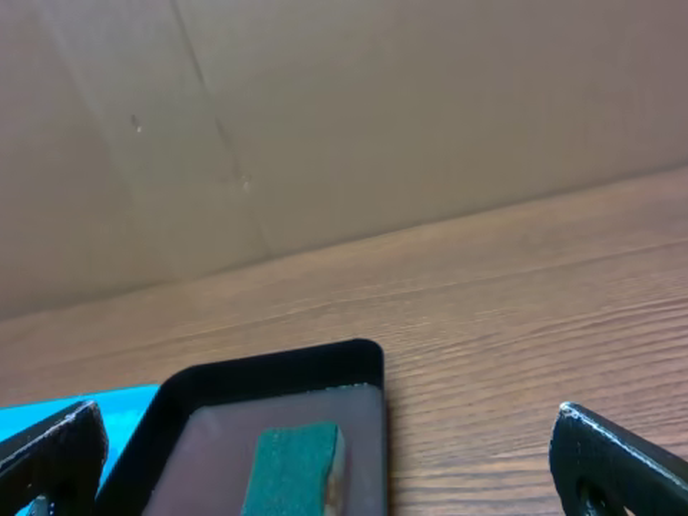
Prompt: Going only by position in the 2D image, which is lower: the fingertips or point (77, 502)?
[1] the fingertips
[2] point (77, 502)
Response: [2]

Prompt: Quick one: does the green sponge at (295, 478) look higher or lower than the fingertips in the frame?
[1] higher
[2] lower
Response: [2]

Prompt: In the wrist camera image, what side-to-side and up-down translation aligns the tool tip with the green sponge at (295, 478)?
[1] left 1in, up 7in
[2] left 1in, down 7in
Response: [2]

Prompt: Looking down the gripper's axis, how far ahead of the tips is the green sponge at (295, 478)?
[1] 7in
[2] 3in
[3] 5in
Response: [3]

